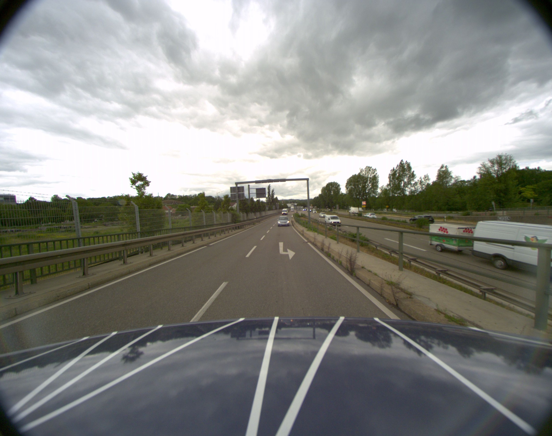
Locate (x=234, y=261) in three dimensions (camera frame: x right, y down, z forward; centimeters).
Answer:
(-167, 164, 766)

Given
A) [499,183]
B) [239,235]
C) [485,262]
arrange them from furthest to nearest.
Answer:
[499,183] → [239,235] → [485,262]

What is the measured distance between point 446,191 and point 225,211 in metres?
62.3

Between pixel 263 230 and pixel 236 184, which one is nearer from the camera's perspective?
pixel 263 230

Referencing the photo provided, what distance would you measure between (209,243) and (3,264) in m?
8.44

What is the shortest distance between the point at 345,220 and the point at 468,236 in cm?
3288

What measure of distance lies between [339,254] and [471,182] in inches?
2453

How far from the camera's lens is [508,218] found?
29.0 metres

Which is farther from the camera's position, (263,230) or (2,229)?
(263,230)

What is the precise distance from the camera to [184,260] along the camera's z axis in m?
8.41

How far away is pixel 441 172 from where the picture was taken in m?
55.5

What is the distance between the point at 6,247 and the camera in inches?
173

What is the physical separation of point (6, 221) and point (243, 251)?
7325 millimetres

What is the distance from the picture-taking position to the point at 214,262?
25.4ft

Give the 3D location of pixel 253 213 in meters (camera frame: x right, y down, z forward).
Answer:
(-4.91, -1.32, 41.25)

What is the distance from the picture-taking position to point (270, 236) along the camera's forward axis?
55.6ft

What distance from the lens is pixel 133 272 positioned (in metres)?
6.11

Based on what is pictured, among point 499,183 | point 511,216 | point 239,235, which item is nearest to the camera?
point 239,235

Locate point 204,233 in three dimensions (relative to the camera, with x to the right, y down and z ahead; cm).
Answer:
(-498, 93, 1327)

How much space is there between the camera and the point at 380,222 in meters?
36.9

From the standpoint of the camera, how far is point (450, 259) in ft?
44.1

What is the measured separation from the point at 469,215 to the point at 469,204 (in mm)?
10727

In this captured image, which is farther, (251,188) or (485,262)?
(251,188)
